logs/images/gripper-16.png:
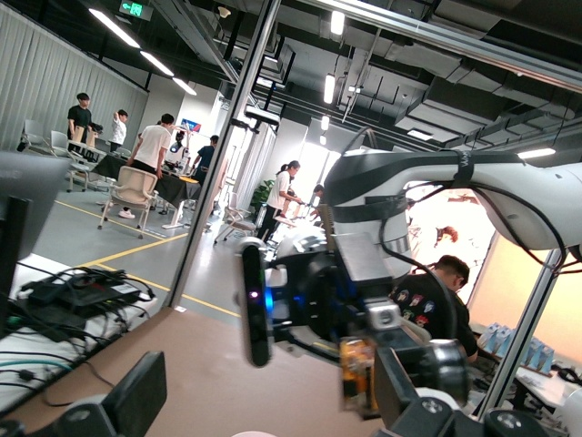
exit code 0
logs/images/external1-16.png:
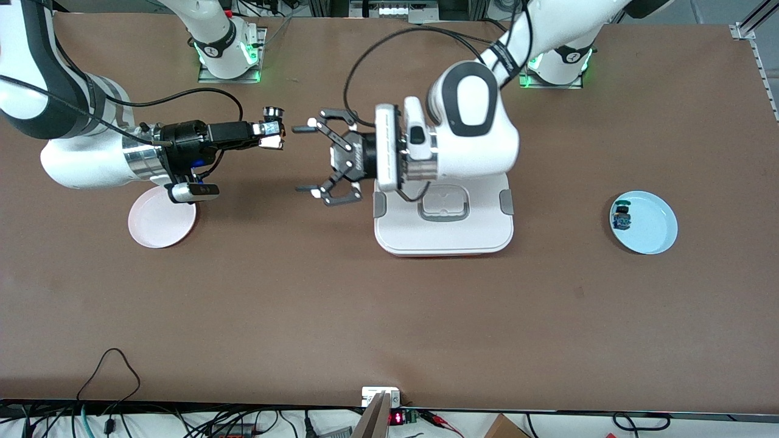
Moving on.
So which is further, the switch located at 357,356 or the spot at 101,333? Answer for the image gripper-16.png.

The spot at 101,333 is the more distant one.

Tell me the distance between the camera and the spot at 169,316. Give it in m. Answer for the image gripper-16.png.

It's about 1.210 metres away.

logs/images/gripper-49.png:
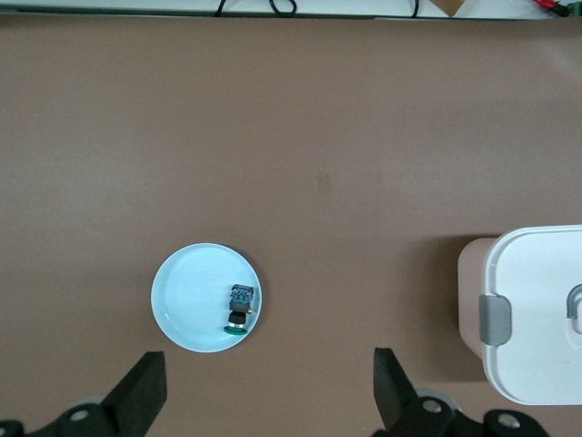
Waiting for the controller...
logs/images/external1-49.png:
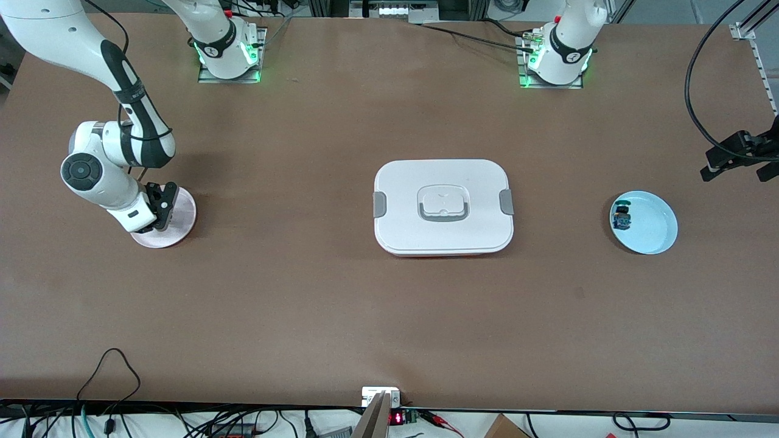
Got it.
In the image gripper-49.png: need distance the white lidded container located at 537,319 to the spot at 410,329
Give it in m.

It's about 0.200 metres.

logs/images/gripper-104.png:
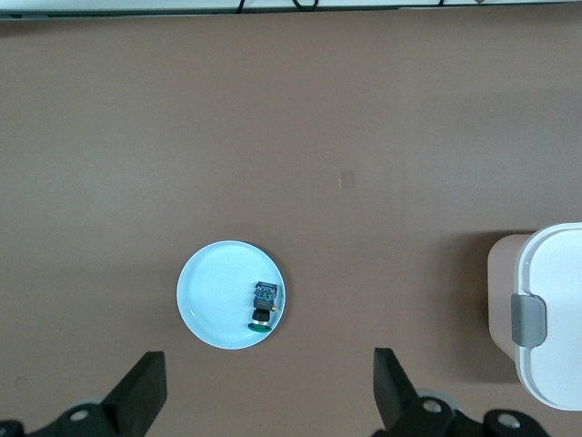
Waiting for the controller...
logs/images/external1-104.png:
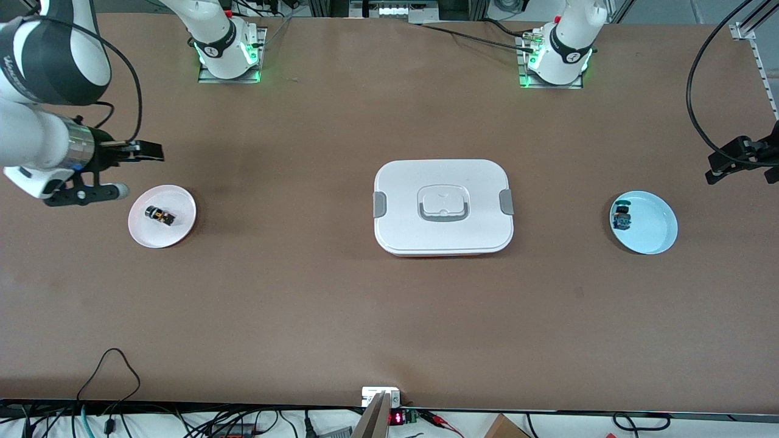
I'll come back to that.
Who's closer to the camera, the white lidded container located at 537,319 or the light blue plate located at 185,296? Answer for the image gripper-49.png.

Looks like the white lidded container.

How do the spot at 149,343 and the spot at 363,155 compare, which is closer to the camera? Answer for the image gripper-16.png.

the spot at 363,155

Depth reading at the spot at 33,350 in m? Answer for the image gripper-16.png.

About 0.799 metres from the camera.

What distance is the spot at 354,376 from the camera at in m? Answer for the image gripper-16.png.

The depth is 0.268 metres.

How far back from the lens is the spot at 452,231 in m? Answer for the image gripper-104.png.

0.590 metres from the camera.

